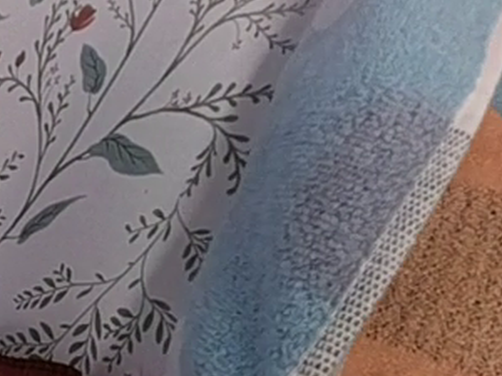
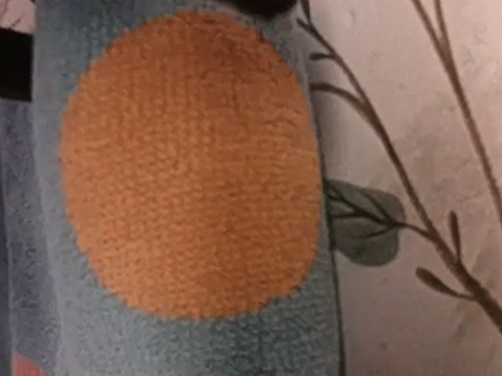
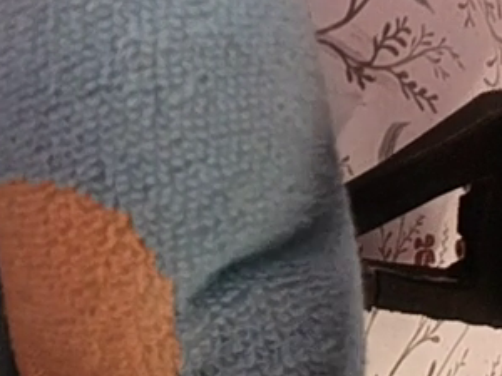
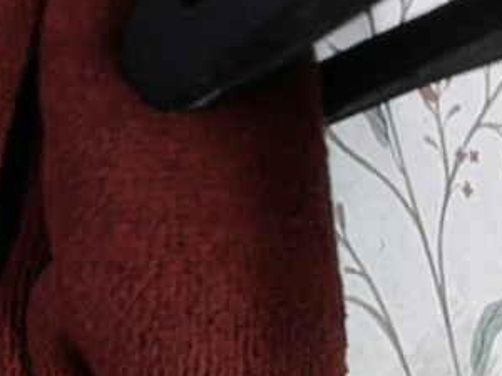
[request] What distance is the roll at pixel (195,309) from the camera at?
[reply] 7.2 cm
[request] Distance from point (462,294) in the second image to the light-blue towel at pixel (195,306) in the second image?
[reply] 4.5 cm
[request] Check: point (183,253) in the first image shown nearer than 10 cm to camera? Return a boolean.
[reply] false
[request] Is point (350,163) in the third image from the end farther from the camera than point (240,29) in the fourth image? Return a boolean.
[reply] true
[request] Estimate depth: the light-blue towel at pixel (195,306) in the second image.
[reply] 7.3 cm
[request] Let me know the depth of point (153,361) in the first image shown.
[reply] 20.7 cm
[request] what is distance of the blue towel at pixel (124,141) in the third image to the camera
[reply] 6.3 cm
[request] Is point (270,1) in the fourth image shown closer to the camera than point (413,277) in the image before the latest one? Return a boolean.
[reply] true
